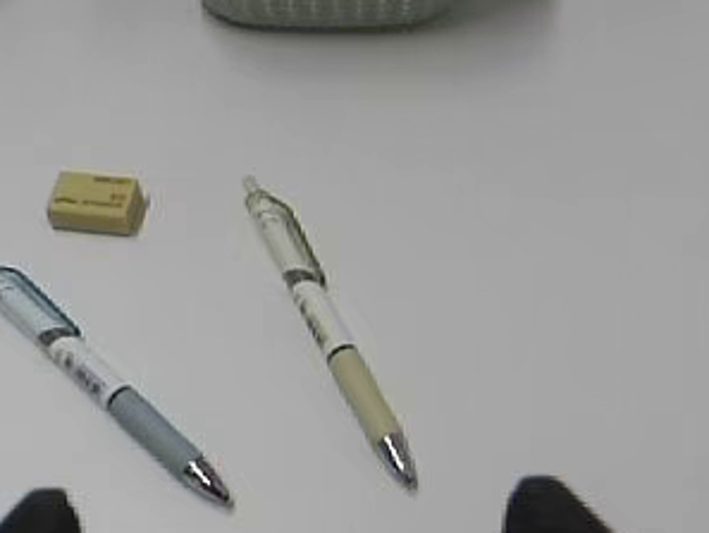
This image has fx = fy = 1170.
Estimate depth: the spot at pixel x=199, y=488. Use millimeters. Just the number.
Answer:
368
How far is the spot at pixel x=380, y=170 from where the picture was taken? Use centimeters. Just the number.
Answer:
46.5
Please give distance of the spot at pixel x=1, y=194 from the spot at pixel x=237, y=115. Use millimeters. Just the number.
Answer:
101
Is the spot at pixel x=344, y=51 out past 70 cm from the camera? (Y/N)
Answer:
N
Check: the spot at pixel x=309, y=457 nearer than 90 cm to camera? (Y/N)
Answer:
Y
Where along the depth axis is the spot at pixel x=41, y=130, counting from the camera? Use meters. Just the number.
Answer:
0.483
